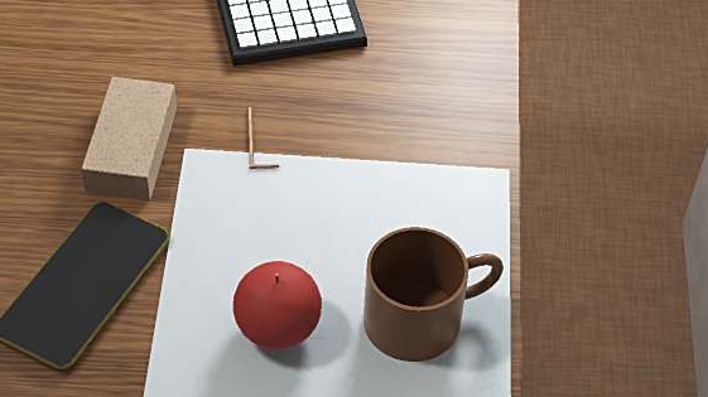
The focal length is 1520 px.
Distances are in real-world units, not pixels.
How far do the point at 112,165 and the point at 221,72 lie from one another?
169mm

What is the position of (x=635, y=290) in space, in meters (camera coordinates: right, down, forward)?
(0.404, 0.132, 2.176)

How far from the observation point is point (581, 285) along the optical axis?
2178 mm

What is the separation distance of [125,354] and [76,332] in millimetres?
44

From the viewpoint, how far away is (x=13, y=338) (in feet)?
4.045

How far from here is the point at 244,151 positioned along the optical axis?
1373mm

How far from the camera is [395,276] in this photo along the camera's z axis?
1.276m

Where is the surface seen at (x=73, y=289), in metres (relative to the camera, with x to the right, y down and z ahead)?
(-0.232, 0.075, 1.264)

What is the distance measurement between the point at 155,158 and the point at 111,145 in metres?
0.040

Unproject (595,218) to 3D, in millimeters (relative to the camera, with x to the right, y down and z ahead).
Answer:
(358, 30, 2254)

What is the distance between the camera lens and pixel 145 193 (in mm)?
1327

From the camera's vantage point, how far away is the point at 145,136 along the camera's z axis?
133.7 centimetres

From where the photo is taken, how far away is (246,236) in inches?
51.70

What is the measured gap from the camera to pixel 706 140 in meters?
2.355

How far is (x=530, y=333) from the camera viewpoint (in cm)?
212.5
